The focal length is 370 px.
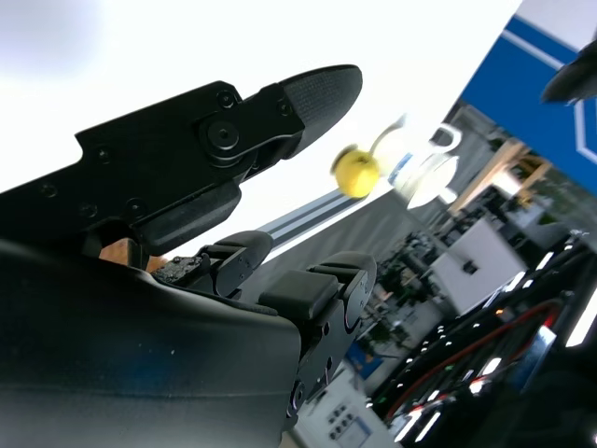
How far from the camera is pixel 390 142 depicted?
51.1cm

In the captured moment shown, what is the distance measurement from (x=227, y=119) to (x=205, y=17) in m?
0.182

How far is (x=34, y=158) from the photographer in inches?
8.53

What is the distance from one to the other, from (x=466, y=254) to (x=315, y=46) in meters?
1.462

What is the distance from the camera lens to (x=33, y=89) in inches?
7.43

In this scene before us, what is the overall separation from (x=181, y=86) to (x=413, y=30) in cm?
27.8

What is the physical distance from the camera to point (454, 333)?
4.975 meters

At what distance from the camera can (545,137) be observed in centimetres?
103.4

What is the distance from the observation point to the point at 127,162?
2.83 inches

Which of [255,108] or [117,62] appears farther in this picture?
[117,62]

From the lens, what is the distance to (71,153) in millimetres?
231

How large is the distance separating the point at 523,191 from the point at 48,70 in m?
1.531

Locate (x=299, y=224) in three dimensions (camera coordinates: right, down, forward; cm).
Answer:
(-0.2, -0.3, 54.5)

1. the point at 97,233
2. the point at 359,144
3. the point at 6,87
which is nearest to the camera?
the point at 97,233

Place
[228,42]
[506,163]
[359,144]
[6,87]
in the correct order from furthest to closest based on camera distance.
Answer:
[506,163] > [359,144] > [228,42] > [6,87]

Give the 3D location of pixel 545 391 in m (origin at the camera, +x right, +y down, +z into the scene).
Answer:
(2.285, 1.544, 3.402)

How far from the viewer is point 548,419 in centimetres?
315.0

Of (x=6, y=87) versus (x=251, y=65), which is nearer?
(x=6, y=87)

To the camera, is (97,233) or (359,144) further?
(359,144)

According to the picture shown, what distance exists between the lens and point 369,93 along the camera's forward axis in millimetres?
431

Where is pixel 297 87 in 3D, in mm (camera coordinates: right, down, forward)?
(-1, -35, 93)

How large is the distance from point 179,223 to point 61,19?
0.548 ft

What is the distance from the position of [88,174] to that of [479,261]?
5.416 feet
